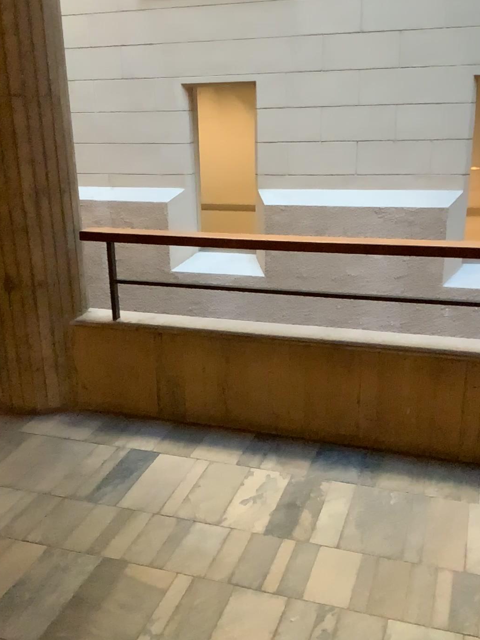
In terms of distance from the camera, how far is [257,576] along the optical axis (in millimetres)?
2461

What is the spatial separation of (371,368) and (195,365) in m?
0.84

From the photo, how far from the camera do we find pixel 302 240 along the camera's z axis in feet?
10.4

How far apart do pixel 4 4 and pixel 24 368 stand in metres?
1.67

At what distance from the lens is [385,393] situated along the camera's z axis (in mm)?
3253

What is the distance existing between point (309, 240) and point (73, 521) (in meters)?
1.51

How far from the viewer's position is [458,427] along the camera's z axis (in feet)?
10.4

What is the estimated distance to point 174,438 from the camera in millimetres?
3446

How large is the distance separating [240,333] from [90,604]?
1450 mm

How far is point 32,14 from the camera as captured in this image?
10.5 feet

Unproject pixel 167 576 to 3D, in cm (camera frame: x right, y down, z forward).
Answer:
(-25, 87, 246)

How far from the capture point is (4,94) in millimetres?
3208

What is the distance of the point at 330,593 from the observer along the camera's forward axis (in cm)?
238

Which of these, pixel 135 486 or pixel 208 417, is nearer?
pixel 135 486

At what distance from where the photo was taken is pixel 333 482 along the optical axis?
10.00 ft

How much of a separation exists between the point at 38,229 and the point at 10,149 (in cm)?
39

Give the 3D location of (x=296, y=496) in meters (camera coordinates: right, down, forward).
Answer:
(0.22, 0.71, 2.94)

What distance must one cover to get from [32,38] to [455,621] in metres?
2.84

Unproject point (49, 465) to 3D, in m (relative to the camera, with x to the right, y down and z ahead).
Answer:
(-0.84, 0.64, 3.19)
